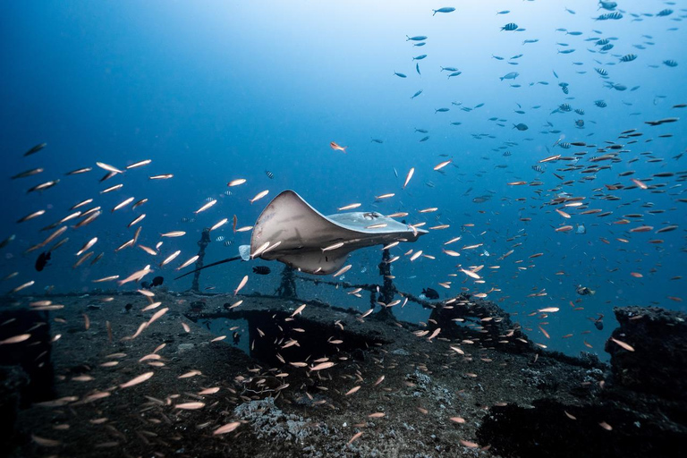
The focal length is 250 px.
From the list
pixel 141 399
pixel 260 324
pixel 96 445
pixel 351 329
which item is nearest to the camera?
pixel 96 445

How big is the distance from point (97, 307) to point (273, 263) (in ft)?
203

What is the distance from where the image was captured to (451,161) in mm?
5613

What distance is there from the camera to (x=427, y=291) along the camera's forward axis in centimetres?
698

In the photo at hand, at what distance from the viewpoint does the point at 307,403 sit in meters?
3.37

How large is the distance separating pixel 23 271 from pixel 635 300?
170 m

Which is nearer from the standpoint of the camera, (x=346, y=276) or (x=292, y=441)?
(x=292, y=441)

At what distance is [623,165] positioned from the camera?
7919 centimetres

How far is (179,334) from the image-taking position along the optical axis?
5523mm

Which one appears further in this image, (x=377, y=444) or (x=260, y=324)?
(x=260, y=324)

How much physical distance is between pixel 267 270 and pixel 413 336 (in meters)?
3.70

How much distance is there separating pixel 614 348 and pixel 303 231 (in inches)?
225

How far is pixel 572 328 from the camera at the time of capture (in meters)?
45.1

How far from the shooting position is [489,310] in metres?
5.70

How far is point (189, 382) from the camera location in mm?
3764

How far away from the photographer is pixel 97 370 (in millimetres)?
3957

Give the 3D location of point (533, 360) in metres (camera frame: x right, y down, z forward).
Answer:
(3.72, 2.57, 4.86)

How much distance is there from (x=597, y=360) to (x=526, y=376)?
7.41 ft

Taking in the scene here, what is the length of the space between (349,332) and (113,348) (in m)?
4.57

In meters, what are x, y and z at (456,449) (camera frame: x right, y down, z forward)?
(1.24, 2.42, 2.72)

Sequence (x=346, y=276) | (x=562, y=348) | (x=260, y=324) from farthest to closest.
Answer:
(x=346, y=276) → (x=562, y=348) → (x=260, y=324)

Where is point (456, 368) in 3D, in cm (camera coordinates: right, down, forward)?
(205, 254, 450)
